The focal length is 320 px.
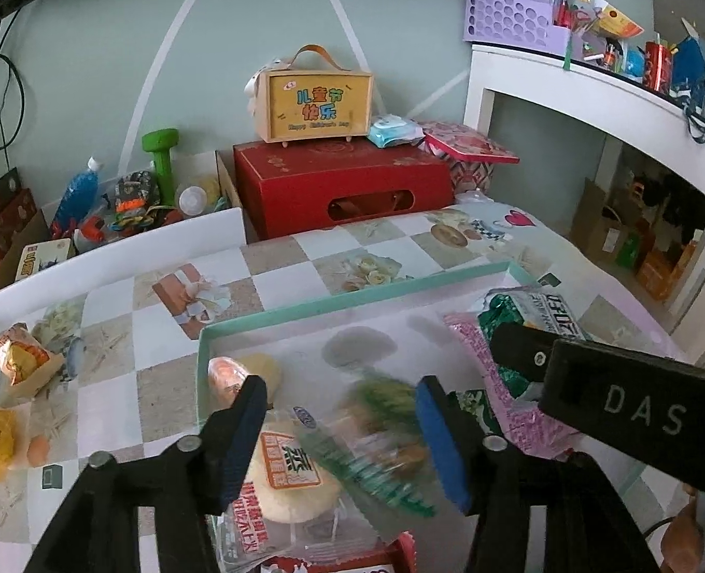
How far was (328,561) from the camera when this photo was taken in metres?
0.106

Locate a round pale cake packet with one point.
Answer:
(289,484)

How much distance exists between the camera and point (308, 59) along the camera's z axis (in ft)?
1.667

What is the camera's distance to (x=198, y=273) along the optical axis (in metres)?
0.295

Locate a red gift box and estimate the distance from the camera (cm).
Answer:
(341, 187), 44.8 cm

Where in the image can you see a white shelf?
(600, 94)

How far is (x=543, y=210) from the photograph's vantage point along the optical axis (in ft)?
3.973

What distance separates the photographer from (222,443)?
0.072 meters

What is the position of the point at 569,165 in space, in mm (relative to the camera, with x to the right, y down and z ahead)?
(981, -555, 1117)

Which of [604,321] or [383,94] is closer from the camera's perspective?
[604,321]

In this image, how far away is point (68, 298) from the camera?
266 mm

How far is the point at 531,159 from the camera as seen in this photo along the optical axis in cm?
98.2

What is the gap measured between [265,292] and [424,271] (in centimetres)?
16.3

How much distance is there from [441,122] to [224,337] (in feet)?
2.235

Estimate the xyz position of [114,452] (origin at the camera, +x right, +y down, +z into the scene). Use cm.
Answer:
(-16.5, 11.4, 15.3)

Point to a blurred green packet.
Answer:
(382, 437)

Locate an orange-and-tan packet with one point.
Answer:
(22, 359)

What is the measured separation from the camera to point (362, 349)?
241mm

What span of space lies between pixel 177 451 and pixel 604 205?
172.3 cm

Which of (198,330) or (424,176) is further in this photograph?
(424,176)

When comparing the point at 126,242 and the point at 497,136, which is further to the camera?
the point at 497,136

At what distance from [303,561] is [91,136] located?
2.283ft

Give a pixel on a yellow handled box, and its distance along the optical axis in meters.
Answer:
(315, 105), 0.503 meters
